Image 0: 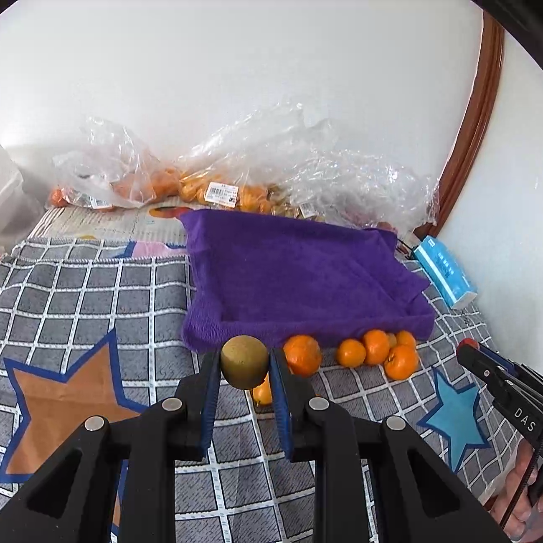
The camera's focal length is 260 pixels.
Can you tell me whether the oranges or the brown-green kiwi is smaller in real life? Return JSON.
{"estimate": "brown-green kiwi"}
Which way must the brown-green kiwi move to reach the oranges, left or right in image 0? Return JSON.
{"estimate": "right"}
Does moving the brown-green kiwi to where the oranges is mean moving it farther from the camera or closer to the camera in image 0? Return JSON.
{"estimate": "farther"}
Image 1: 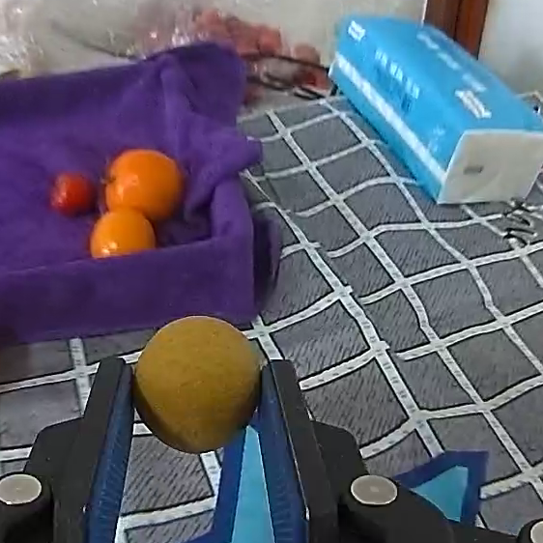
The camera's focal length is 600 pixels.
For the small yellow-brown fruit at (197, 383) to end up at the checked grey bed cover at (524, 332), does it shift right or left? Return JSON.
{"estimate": "right"}
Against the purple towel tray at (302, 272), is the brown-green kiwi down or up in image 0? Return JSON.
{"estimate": "down"}
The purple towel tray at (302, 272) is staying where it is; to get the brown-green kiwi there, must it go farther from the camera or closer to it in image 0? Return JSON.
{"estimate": "farther"}
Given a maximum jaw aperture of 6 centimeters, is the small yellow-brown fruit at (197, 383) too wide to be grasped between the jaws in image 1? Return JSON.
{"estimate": false}
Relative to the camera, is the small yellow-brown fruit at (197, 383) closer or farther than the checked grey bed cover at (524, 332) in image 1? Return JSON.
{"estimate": "closer"}
